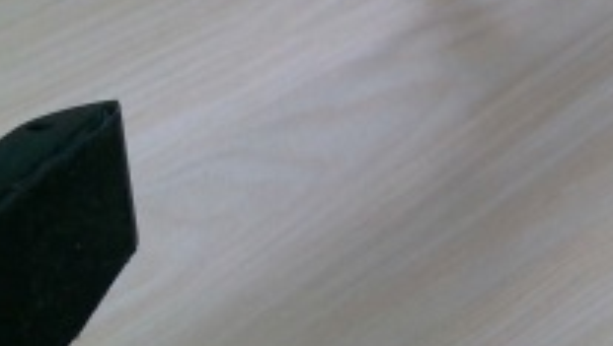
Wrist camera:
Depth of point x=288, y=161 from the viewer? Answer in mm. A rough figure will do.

244 mm

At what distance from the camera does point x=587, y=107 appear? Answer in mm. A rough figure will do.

235 mm

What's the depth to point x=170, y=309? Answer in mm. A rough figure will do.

234 mm

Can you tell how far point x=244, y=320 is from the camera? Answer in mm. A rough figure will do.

230 mm

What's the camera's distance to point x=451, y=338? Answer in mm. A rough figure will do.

219 mm

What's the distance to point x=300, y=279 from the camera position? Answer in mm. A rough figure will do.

232 mm

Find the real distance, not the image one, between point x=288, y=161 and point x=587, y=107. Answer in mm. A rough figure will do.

117 mm

